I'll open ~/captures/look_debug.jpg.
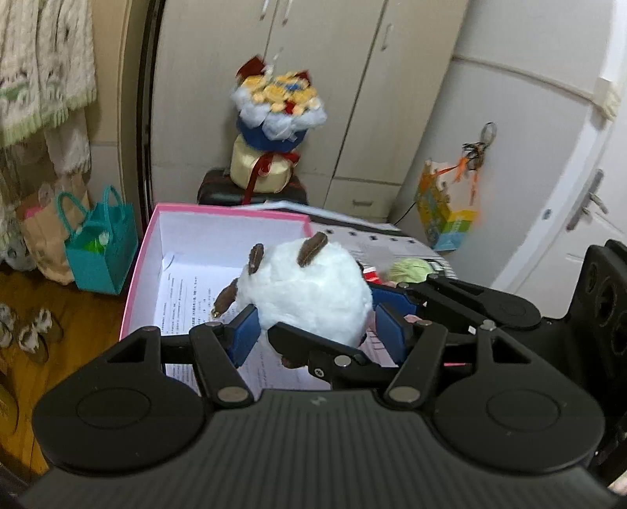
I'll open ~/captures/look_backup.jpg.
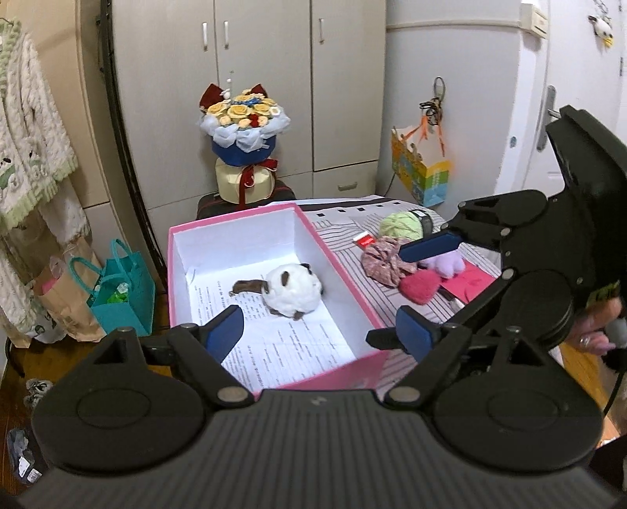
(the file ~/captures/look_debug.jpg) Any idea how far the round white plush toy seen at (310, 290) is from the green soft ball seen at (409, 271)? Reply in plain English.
~0.340 m
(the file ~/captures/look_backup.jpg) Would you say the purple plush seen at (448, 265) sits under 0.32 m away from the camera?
no
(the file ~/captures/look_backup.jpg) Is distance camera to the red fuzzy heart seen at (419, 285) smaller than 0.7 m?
yes
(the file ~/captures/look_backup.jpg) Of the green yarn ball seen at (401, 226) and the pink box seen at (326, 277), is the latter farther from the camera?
no
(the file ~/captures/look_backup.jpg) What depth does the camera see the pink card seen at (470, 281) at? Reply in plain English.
0.449 m from the camera.
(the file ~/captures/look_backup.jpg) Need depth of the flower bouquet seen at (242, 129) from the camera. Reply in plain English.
Roughly 0.759 m.
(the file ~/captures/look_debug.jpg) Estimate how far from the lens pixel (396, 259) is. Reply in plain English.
Estimated at 0.593 m.
